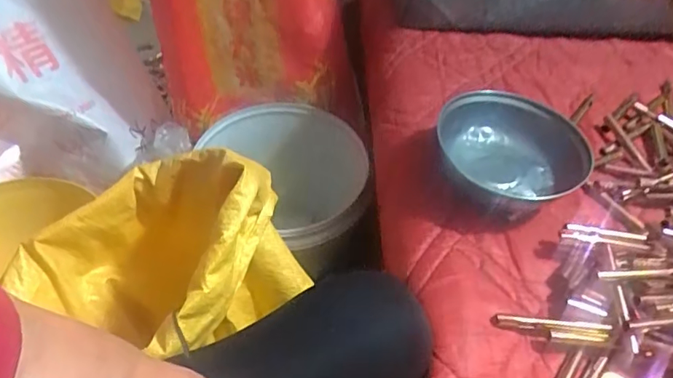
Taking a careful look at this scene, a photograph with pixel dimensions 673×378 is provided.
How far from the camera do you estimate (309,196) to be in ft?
3.234

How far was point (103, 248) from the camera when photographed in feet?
1.977

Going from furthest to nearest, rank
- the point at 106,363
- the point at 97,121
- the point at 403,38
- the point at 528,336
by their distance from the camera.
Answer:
the point at 97,121 > the point at 403,38 > the point at 528,336 > the point at 106,363

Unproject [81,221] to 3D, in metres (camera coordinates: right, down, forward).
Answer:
(-0.285, 0.036, 0.563)

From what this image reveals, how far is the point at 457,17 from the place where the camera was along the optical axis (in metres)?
0.626

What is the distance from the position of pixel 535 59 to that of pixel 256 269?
0.423 m

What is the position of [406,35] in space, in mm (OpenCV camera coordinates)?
(92, -201, 660)

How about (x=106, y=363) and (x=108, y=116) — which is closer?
(x=106, y=363)

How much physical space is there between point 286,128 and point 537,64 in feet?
1.398

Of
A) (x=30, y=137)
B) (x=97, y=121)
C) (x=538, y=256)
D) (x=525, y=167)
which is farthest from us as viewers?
(x=30, y=137)

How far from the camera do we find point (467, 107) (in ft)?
1.683

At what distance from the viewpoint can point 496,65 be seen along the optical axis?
2.014 feet

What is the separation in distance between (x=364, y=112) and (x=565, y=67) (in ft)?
1.634

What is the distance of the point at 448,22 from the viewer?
2.103 ft

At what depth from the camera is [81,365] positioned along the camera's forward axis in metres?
0.272

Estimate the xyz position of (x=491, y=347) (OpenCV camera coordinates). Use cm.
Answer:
(11.8, 12.0, 38.4)

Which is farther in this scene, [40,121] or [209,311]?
[40,121]

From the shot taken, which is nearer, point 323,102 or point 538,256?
point 538,256

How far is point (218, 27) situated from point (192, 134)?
0.189 m

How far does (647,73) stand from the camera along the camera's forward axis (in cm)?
63.2

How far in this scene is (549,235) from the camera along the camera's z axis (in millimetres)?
451

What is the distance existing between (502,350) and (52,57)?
0.852 m

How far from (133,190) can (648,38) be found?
676 millimetres
